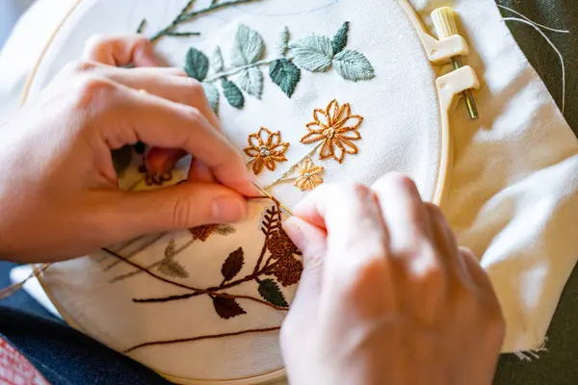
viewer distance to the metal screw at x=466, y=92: 37.6 centimetres
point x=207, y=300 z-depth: 38.7 centimetres
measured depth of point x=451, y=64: 38.2 centimetres
